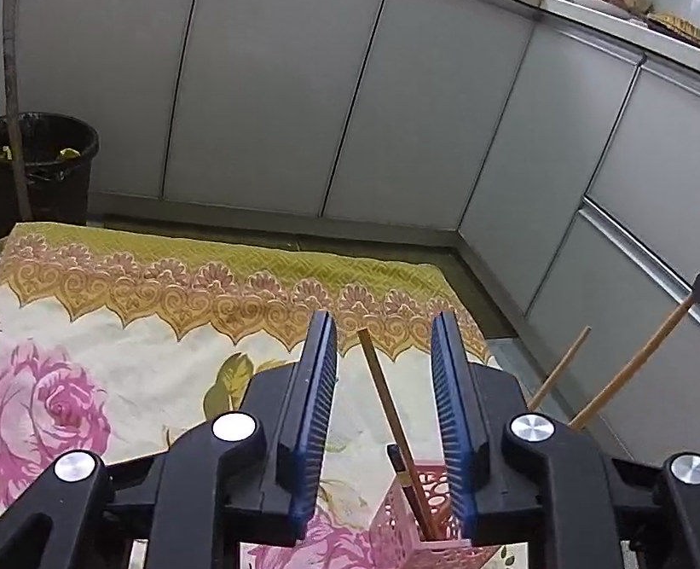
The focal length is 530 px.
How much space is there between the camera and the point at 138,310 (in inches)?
21.40

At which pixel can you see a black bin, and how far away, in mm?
[35,170], 757 mm

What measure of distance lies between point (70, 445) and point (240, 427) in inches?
15.74

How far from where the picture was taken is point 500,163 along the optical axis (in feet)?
4.218

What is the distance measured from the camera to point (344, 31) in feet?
3.442

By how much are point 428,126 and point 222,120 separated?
50.5cm

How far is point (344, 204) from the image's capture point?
1.333 m

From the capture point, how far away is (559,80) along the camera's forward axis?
3.509 feet

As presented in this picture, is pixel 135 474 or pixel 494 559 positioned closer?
pixel 135 474

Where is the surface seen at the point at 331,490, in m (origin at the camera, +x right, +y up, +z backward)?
(-0.019, -0.186, -0.447)

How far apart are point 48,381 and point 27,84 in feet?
2.697

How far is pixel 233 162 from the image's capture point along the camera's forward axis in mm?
1178

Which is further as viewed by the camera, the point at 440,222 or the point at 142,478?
the point at 440,222

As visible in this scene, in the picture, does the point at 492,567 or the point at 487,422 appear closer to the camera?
the point at 487,422

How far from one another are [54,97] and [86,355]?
77.2 centimetres

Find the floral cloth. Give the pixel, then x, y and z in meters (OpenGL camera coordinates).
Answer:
(90, 325), at (-0.272, -0.051, -0.506)

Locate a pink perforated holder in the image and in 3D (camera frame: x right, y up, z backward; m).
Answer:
[431, 551], at (0.052, -0.186, -0.327)

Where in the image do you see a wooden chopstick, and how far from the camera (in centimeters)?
[395,430], 36.1 centimeters

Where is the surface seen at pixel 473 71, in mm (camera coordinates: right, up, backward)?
(300, 515, -1181)

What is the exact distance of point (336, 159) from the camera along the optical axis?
124.7 cm

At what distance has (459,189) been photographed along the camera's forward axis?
4.589 ft
